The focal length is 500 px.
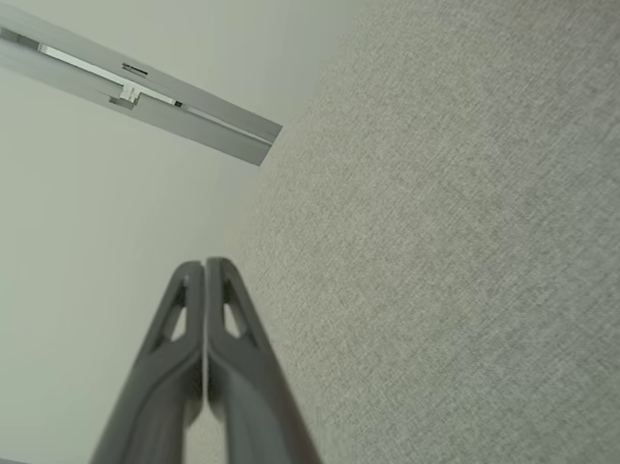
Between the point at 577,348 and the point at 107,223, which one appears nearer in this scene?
the point at 577,348

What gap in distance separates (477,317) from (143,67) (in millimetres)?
607

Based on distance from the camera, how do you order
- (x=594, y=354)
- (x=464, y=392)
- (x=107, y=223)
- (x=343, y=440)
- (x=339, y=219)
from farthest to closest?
(x=107, y=223), (x=339, y=219), (x=343, y=440), (x=464, y=392), (x=594, y=354)

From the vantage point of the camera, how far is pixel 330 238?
0.306 metres

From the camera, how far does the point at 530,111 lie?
8.69 inches

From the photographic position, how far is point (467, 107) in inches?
9.88

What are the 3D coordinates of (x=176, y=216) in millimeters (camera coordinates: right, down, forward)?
(-222, -25, 822)

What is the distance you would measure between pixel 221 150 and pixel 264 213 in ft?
1.310

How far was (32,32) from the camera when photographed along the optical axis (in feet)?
1.981

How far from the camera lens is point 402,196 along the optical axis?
26.5 cm

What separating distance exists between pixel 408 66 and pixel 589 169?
13.7 centimetres

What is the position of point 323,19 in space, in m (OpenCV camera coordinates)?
(0.017, -0.288, 0.704)

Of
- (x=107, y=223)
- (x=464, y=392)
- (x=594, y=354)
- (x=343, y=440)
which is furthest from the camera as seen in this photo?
(x=107, y=223)

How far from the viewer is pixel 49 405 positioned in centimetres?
101.2

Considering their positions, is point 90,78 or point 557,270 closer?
point 557,270

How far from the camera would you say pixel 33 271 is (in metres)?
0.810

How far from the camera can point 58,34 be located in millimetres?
615

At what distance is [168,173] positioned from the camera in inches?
30.49

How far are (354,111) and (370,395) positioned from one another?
0.179m

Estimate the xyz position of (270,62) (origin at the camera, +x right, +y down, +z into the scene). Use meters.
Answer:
(-0.056, -0.240, 0.719)

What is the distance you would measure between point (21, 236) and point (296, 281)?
25.51 inches

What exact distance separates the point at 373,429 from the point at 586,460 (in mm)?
86

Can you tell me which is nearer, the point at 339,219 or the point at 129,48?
the point at 339,219
